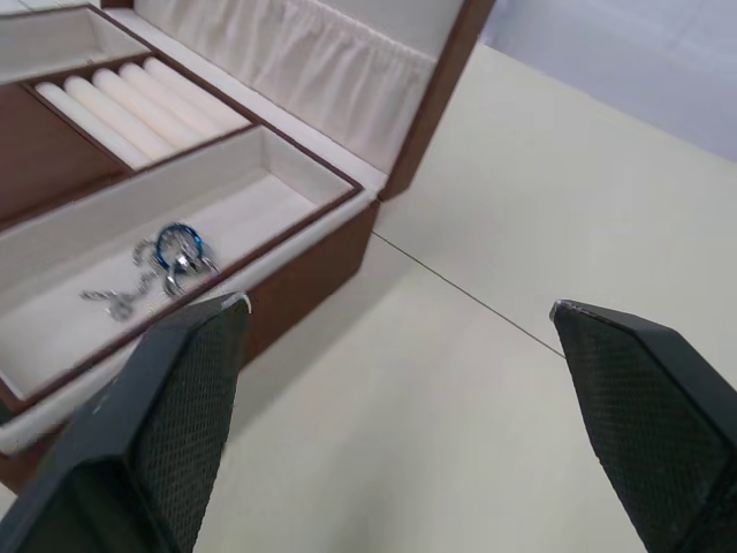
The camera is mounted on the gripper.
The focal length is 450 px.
How much distance lies between point (498, 307) and point (160, 99), point to point?
(A) 9 inches
(B) 4 inches
(C) 18 inches
A
Under 5 inches from the camera, point (160, 99)?
(A) Yes
(B) No
B
Less than 10 inches from the camera: is that where point (245, 258) is?
(A) No
(B) Yes
B
From this vantage point, how far off is point (318, 293)?
(A) 19 inches
(B) 4 inches
(C) 9 inches
(D) 40 inches
C
I'm trying to figure out if point (280, 380) or point (498, 307) is closer to the camera. Which?
(A) point (498, 307)
(B) point (280, 380)
B
